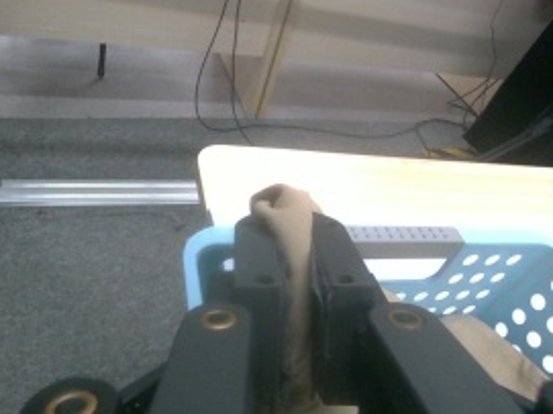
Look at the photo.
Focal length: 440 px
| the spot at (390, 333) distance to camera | 0.07 m. |
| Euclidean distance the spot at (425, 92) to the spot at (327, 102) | 0.58 m. |
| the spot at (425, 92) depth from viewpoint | 2.11 m. |
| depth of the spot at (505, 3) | 1.53 m. |
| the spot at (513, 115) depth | 1.56 m. |
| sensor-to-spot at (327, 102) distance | 1.82 m. |
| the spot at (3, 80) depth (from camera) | 1.34 m. |
